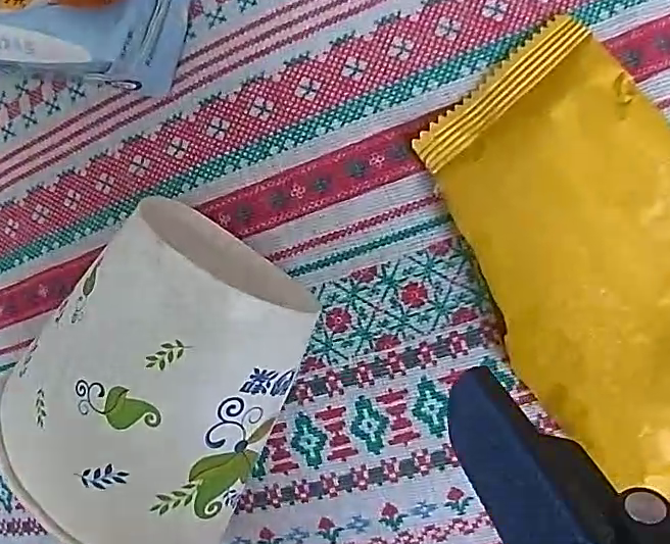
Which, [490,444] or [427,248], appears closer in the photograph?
[490,444]

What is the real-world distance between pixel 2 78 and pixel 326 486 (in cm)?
18.2

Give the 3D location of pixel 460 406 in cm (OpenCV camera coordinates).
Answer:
(2.4, 2.5, 11.3)

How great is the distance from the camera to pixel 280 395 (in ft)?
0.482

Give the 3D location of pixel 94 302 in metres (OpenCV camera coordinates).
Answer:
(-0.056, 0.008, 0.140)

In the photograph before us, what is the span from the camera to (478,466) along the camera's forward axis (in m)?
0.106

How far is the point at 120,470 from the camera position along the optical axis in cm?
13.6

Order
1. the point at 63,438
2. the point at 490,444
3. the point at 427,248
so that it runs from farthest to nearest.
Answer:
the point at 427,248
the point at 63,438
the point at 490,444

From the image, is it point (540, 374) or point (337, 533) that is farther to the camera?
point (337, 533)

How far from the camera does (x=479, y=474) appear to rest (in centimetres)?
10.5

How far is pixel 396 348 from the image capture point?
17.2 cm

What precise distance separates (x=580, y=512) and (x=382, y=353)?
9.7cm

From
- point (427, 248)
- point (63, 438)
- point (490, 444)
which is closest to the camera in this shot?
point (490, 444)

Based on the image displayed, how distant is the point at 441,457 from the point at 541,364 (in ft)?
0.125

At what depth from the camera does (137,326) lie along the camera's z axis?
0.133 meters

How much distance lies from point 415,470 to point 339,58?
11.7cm

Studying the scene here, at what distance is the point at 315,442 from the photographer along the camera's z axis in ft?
0.579

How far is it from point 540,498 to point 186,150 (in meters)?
0.143

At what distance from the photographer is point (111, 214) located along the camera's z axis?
192 mm

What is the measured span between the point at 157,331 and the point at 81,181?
0.291 ft

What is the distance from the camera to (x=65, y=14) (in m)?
0.155

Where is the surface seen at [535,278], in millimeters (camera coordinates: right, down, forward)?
(50, 2, 152)
